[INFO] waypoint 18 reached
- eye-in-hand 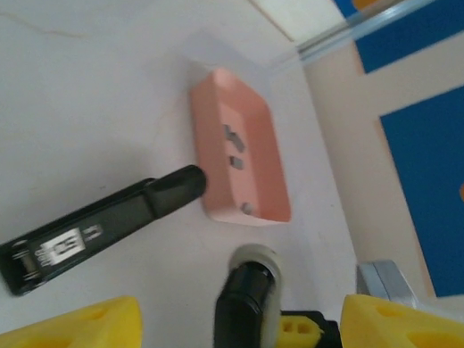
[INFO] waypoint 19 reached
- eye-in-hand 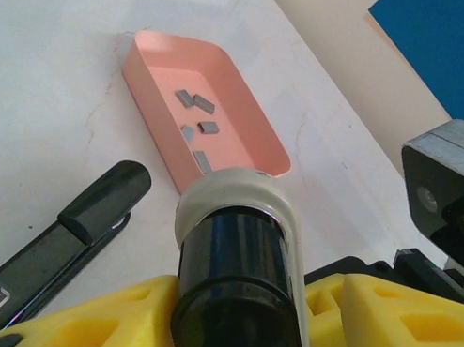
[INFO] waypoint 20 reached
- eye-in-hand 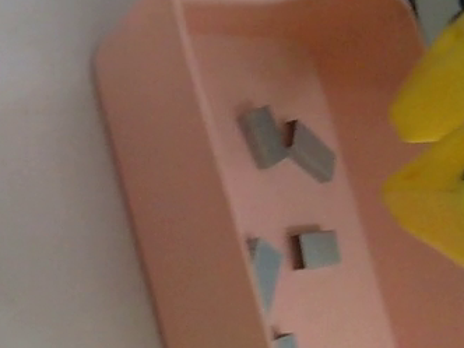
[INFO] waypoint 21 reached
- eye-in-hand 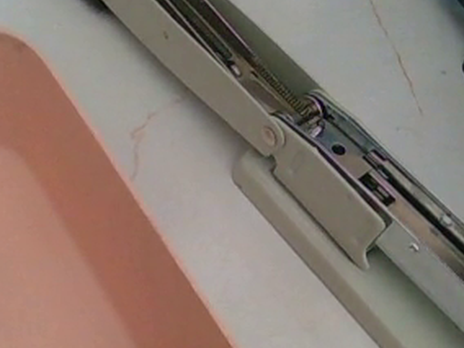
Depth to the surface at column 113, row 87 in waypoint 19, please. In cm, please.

35.6

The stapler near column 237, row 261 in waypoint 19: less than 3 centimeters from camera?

no

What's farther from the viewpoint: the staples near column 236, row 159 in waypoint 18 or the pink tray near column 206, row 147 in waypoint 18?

staples

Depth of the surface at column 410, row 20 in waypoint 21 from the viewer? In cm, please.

26.0

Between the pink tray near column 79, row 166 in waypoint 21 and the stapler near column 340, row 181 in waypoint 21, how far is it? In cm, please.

6.9

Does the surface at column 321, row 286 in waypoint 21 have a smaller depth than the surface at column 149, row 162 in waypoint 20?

no

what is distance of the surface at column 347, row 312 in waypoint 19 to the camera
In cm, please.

8.7

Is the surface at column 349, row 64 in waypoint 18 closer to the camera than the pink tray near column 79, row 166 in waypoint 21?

no

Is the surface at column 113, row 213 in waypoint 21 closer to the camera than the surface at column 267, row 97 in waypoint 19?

yes

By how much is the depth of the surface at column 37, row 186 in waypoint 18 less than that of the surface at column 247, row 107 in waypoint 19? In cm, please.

19.0

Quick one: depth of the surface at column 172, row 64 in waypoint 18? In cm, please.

40.9

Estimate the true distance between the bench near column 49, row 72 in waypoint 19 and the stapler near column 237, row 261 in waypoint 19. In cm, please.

30.6

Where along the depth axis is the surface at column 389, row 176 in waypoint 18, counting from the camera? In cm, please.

79.4

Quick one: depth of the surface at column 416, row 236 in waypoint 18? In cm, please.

74.9

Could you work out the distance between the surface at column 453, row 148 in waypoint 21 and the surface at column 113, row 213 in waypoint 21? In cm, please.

13.2

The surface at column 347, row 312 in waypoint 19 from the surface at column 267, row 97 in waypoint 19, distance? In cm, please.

46.8

